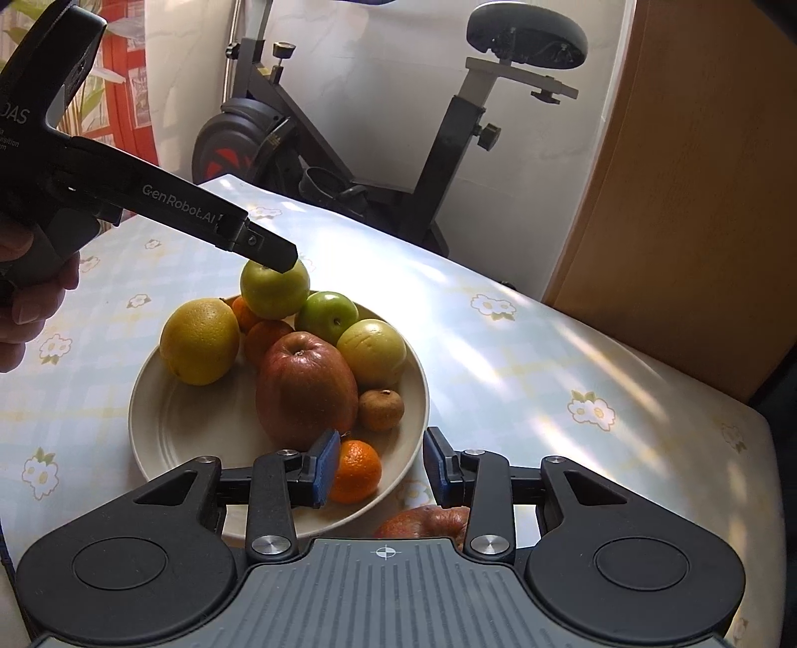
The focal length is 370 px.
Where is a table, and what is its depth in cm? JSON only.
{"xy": [523, 359], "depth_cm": 30.1}
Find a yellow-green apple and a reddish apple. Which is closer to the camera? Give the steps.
Yellow-green apple: at (274, 289), depth ≈ 22.8 cm
Reddish apple: at (306, 392), depth ≈ 19.0 cm
Comparison: 19.0 < 22.8
Closer to the camera: reddish apple
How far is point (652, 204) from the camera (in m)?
0.26
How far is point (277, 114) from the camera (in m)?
0.76
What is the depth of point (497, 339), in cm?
31.6
